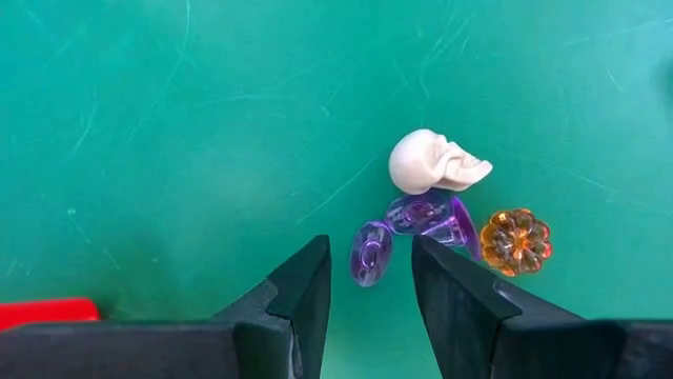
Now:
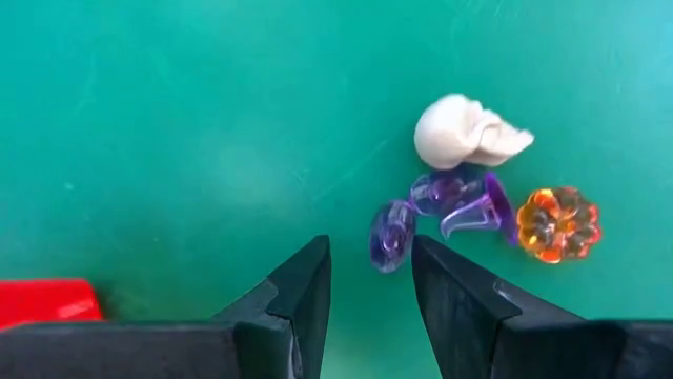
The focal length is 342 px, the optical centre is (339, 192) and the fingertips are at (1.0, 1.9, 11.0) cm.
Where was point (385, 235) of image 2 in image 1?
[364, 253]
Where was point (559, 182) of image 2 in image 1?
[515, 205]
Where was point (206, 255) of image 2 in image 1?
[201, 272]
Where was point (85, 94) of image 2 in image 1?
[86, 124]
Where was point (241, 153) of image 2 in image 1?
[234, 176]
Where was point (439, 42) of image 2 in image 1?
[410, 82]
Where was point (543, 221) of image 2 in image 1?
[502, 239]
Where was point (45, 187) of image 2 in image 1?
[48, 213]
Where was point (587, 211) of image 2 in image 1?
[539, 230]
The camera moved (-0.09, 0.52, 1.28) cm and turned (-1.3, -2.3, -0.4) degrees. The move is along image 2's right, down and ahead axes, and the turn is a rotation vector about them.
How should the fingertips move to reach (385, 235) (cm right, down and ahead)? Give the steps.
In image 1: (364, 253)
Lens distortion: small
Without the rotation = (364, 253) rotated by (1.3, 2.3, 0.4) degrees = (377, 245)
Disparity in y = 245 - 235 = 10 px
Pixels from centre = 245 - 192 = 53 px
Depth = (focal length × move down - pixels from centre × move ahead) / disparity = (342 × 0.52 - 53 × 1.28) / 10 = (177.84 - 67.84) / 10 = 110 / 10 = 11.0 cm
Right of the camera = (x - centre x) × depth / focal length = (385 - 339) × 11.0 / 342 = 1.5 cm
Down from the camera = (y - centre y) × depth / focal length = (235 - 192) × 11.0 / 342 = 1.4 cm
Offset = (right, down, depth) - fingertips = (1.5, 1.4, 11.0) - (1.0, 1.9, 11.0) = (0.5, -0.5, 0.0) cm
Between the fingers? yes
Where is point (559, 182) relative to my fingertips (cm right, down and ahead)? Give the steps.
In image 1: (515, 205)
Lens distortion: small
Without the rotation = (515, 205) rotated by (1.3, 2.3, 0.4) degrees = (533, 199)
Disparity in x = 533 - 559 = -26 px
Pixels from centre = 533 - 339 = 194 px
Depth = (focal length × move right - pixels from centre × move ahead) / disparity = (342 × (-0.09) - 194 × 1.28) / (-26) = (-30.78 - 248.32) / (-26) = -279.1 / (-26) = 10.7 cm
Right of the camera = (x - centre x) × depth / focal length = (559 - 339) × 10.7 / 342 = 6.9 cm
Down from the camera = (y - centre y) × depth / focal length = (182 - 192) × 10.7 / 342 = -0.3 cm
Offset = (right, down, depth) - fingertips = (6.9, -0.3, 10.7) - (1.0, 1.9, 11.0) = (5.9, -2.2, -0.3) cm
Between the fingers? no
